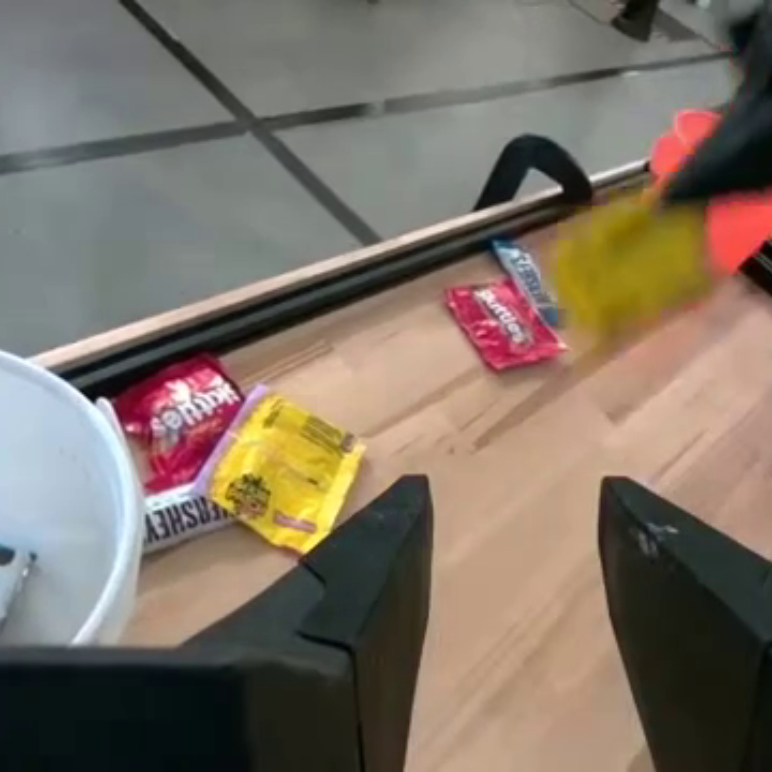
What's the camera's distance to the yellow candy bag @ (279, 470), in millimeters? Roughly 370 millimeters
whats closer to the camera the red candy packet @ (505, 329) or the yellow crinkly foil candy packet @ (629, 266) The yellow crinkly foil candy packet
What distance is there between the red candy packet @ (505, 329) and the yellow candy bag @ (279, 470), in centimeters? Roughly 21.8 centimeters
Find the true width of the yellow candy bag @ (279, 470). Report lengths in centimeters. Roughly 7.2 centimeters
